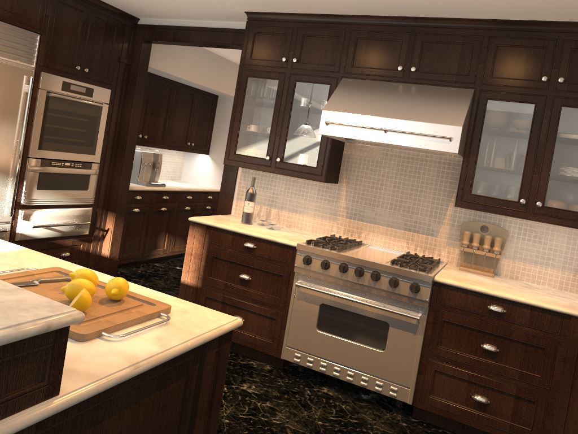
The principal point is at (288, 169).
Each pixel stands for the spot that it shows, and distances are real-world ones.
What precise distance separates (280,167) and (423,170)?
107cm

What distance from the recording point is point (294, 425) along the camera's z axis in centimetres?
280

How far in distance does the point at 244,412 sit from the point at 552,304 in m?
1.85

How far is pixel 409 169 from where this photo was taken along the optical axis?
12.3 feet

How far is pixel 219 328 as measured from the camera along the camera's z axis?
1587 millimetres

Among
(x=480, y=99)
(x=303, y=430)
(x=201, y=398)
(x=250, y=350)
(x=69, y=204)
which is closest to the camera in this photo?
(x=201, y=398)

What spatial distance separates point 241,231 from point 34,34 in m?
2.30

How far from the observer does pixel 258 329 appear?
140 inches

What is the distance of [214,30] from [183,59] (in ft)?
3.80

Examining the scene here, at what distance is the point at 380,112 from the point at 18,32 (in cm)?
284

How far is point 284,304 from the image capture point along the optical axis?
3.47 meters

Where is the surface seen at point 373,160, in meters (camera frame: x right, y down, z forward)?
(0.66, -0.07, 3.87)

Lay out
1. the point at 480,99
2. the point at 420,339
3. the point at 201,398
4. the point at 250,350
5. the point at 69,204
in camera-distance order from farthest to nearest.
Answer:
the point at 69,204 → the point at 250,350 → the point at 480,99 → the point at 420,339 → the point at 201,398

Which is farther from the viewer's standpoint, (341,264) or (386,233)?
(386,233)

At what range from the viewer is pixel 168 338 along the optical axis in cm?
143

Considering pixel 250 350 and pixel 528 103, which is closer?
pixel 528 103

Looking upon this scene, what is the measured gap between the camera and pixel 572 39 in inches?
121

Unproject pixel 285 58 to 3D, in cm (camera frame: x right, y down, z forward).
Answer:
(-3, -86, 387)

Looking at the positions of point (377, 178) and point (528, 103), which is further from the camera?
point (377, 178)

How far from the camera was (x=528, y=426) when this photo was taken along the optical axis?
282 cm

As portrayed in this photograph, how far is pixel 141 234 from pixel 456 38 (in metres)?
3.80

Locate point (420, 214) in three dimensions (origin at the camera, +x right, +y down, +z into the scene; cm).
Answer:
(98, 33, 371)

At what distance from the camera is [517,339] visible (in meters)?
2.86
